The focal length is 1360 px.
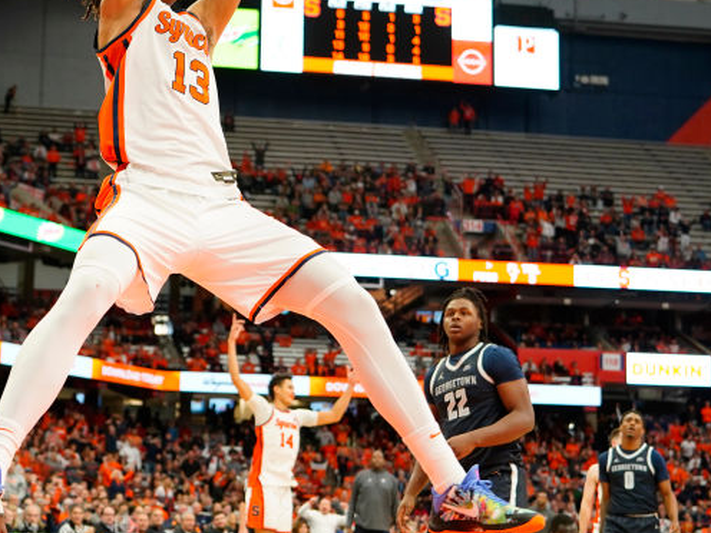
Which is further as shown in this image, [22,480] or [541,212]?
[541,212]

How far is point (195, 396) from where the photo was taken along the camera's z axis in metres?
34.2

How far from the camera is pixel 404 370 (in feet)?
15.9

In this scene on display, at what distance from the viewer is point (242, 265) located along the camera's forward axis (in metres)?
4.61

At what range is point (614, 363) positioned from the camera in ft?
115

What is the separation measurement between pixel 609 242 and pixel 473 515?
32.2 metres

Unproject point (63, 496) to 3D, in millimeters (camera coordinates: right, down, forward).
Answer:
(-4485, 3533, 20869)

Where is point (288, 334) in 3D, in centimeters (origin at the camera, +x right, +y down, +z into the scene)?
(-169, 171, 3433)

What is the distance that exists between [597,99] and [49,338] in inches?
1529

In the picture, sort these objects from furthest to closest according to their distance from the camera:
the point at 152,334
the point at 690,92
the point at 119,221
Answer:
1. the point at 690,92
2. the point at 152,334
3. the point at 119,221

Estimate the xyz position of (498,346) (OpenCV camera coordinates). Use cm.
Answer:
(75, 42, 725)

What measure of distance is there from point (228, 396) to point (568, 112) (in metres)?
15.7

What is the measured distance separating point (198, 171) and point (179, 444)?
2543 centimetres

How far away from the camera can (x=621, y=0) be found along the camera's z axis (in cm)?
4011

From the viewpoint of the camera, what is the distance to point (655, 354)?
35.3m

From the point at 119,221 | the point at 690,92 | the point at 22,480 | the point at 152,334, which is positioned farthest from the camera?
the point at 690,92

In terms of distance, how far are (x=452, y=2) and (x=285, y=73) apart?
4.79m

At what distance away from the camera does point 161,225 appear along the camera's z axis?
448 centimetres

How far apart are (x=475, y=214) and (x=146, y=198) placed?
107 ft

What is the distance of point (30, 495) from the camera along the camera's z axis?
2047cm

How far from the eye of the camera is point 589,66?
41.5 metres

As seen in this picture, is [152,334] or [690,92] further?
[690,92]

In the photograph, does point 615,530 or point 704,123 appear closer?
point 615,530
